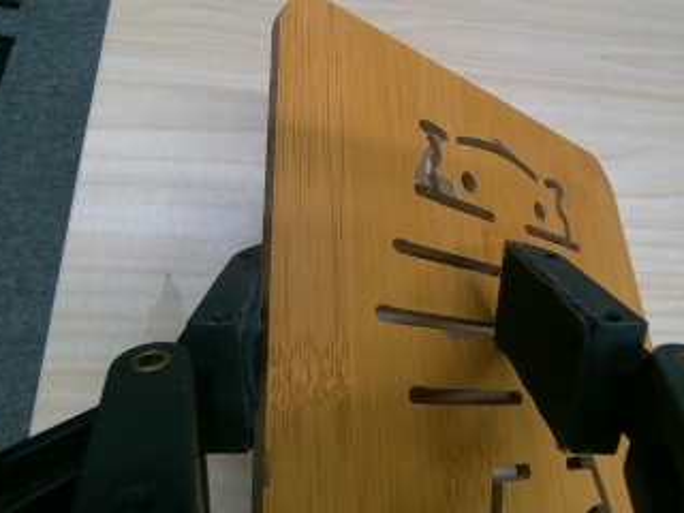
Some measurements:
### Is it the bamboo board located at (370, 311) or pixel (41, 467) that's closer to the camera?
pixel (41, 467)

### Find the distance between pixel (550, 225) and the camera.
146 millimeters

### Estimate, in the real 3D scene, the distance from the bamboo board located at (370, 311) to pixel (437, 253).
24 millimeters

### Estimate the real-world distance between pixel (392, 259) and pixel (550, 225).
76 millimeters

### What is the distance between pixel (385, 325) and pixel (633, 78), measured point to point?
191 millimeters

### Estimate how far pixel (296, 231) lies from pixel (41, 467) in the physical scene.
51 millimeters

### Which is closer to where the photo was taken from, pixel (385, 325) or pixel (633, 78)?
pixel (385, 325)

